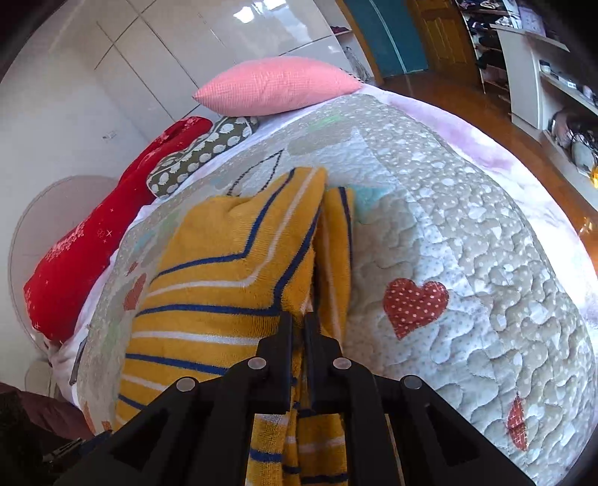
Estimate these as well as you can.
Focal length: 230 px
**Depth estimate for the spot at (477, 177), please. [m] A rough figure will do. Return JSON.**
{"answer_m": 0.16}

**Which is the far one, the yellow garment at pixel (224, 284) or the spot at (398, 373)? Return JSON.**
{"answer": "yellow garment at pixel (224, 284)"}

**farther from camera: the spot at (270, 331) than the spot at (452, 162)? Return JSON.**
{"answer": false}

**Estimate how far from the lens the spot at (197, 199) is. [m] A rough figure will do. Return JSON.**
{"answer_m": 0.46}

